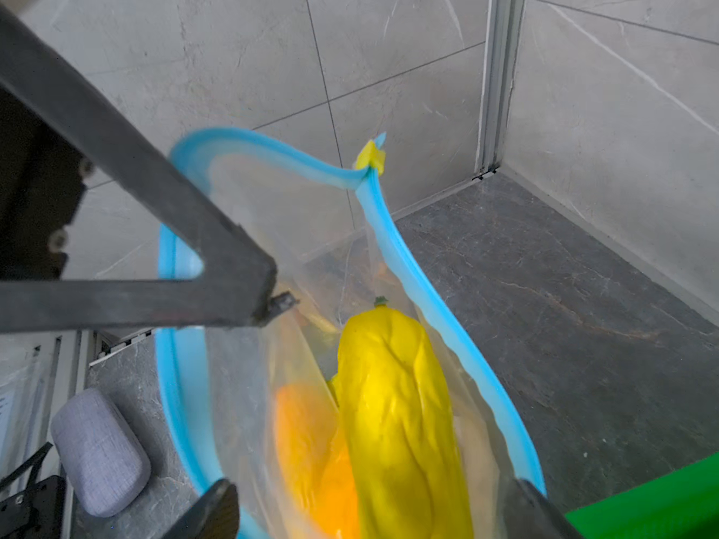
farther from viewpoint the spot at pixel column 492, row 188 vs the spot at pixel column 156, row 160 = The spot at pixel column 492, row 188.
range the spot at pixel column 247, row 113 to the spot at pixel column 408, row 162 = 26.1 cm.
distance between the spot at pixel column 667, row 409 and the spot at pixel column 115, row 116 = 46.9 cm.
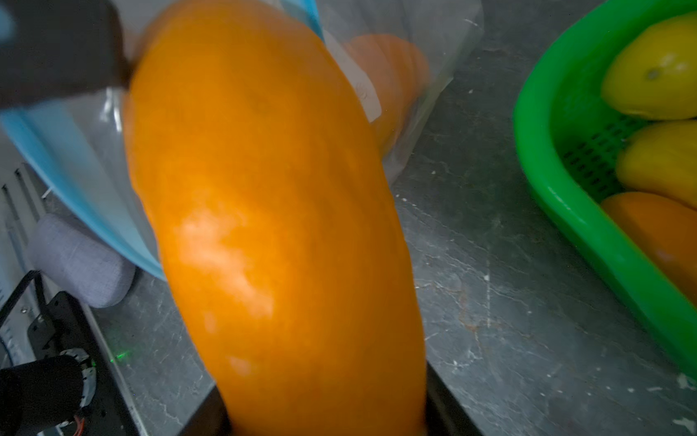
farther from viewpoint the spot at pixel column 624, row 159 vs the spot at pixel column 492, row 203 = The spot at pixel column 492, row 203.
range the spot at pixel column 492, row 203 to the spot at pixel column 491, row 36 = 14.9 cm.
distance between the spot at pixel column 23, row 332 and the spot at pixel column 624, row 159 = 62.7 cm.
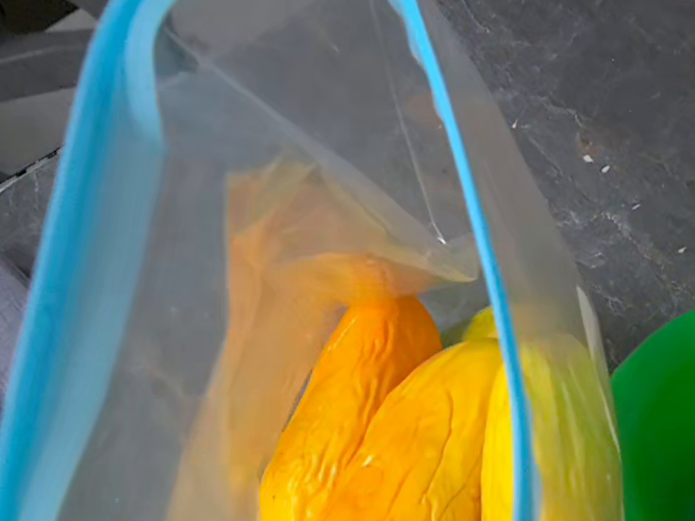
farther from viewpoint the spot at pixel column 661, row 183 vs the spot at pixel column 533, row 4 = The spot at pixel column 533, row 4.
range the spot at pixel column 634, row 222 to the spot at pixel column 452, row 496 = 25.5 cm.
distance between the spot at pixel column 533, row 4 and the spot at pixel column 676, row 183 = 18.4 cm.
